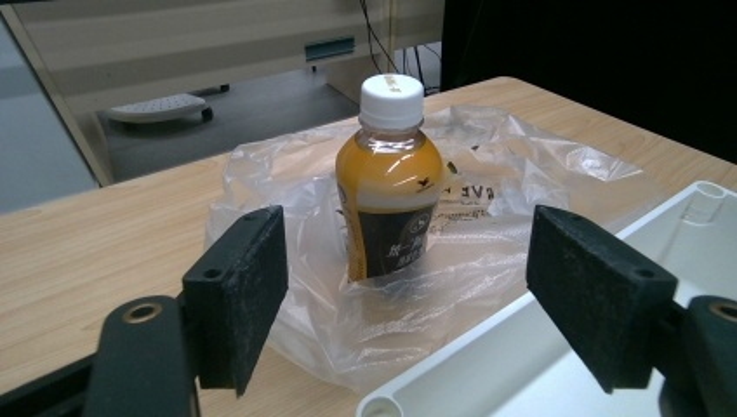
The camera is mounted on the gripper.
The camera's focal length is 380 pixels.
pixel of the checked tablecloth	no checked tablecloth in this image
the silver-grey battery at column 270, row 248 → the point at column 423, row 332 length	no silver-grey battery in this image
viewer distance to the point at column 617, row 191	11.3 in
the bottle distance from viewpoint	7.2 in
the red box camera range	not in frame
